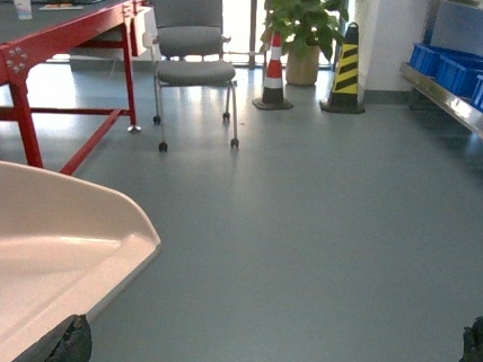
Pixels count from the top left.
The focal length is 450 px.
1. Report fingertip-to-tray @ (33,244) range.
233 mm
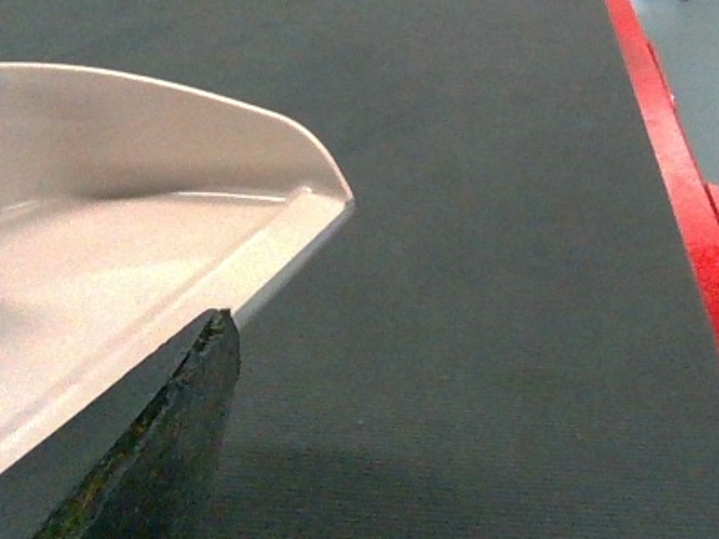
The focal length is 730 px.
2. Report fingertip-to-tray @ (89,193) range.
263 mm
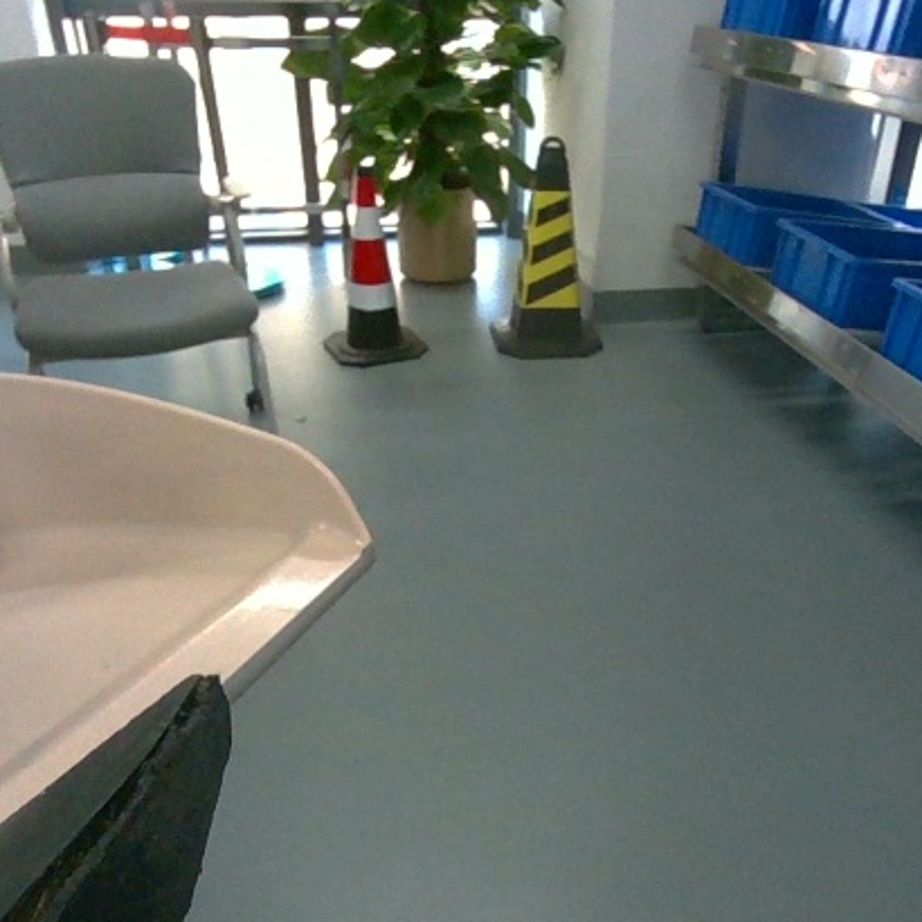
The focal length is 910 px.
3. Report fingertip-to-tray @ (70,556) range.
232 mm
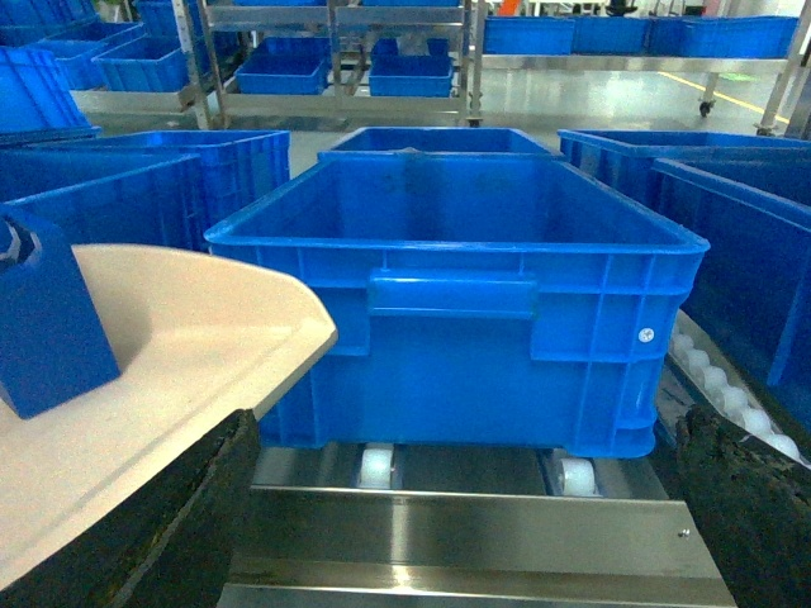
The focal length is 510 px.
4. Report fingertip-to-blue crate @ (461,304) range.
214 mm
